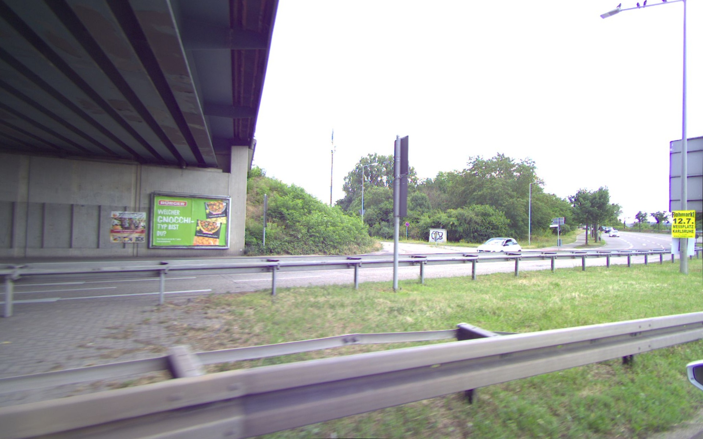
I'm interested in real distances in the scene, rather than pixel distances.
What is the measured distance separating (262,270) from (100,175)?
14.7m

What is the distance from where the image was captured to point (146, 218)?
18280 millimetres

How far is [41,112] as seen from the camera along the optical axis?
12.1 m

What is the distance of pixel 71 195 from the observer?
17.0 meters

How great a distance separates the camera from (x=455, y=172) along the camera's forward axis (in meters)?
65.6

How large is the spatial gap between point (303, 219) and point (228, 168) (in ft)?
20.4

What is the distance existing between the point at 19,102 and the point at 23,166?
7.08 m

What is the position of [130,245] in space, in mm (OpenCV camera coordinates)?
(-11220, 1121, 18060)

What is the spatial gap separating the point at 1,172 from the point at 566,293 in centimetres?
2206

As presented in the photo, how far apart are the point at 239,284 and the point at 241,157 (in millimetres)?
12236

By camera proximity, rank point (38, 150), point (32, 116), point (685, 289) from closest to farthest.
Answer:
point (685, 289)
point (32, 116)
point (38, 150)

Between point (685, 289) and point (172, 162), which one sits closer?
point (685, 289)

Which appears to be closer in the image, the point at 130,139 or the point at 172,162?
the point at 130,139

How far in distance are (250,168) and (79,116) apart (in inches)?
707

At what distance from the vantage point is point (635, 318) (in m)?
5.80

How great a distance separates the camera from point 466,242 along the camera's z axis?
5153 cm

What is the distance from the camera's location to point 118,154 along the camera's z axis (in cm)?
1845

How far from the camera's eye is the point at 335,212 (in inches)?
1198

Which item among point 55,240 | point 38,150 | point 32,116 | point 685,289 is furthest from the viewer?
point 38,150

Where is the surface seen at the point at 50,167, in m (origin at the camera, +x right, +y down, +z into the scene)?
(-14.04, -2.43, 16.68)

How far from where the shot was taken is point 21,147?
1710 cm

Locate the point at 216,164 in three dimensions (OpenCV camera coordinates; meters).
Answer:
(-8.10, -3.26, 21.19)

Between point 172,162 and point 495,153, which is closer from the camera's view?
point 172,162
